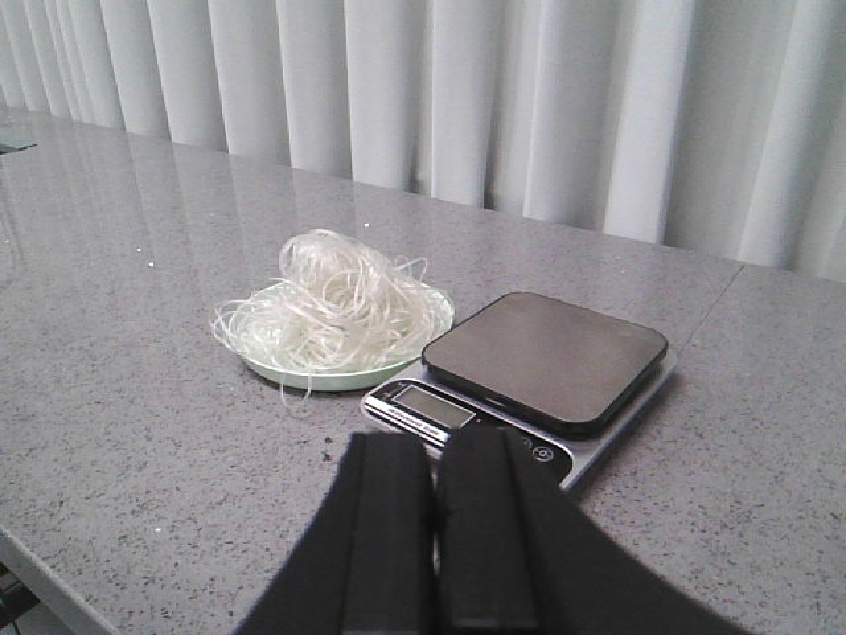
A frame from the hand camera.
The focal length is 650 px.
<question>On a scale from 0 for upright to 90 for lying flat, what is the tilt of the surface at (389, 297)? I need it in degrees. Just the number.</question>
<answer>36</answer>
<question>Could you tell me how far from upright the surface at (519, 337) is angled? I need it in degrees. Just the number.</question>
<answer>89</answer>
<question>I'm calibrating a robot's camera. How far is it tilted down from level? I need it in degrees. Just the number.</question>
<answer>28</answer>
